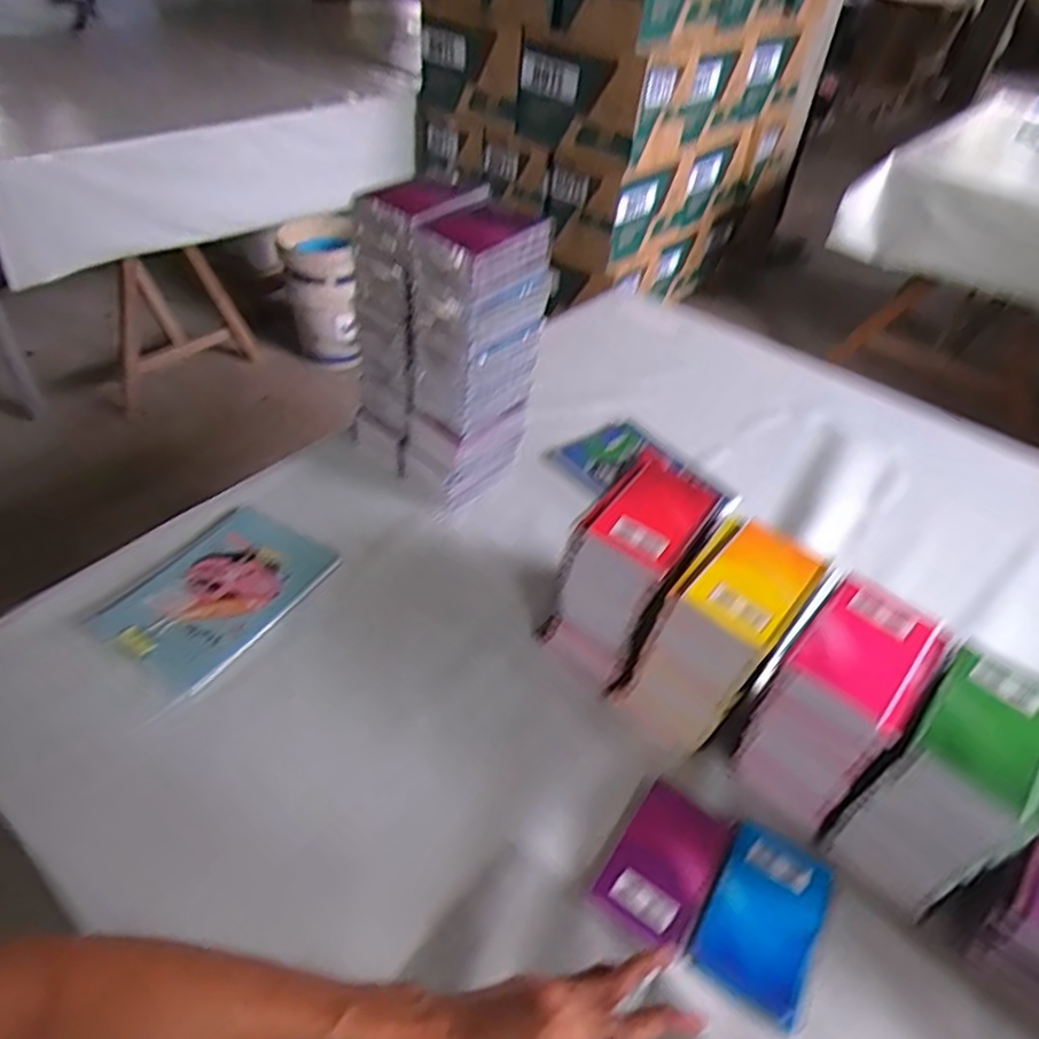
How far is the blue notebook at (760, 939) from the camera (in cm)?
59.2
